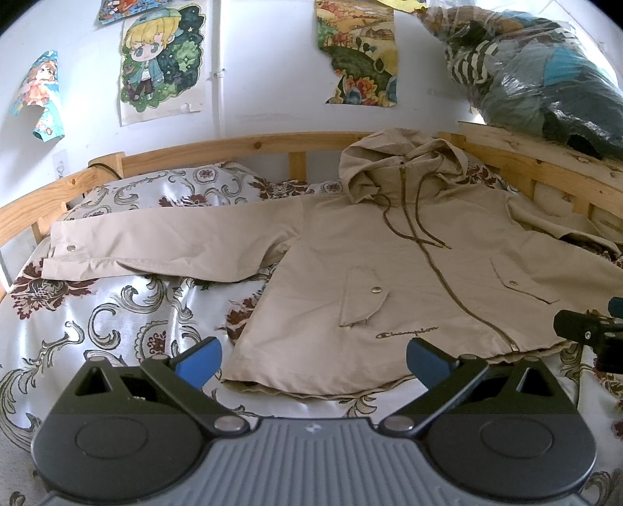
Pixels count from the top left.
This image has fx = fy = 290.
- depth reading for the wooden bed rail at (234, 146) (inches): 27.1
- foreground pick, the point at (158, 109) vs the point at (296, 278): point at (296, 278)
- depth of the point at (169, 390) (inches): 2.7
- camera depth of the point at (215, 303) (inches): 15.5
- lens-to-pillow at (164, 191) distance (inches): 20.6
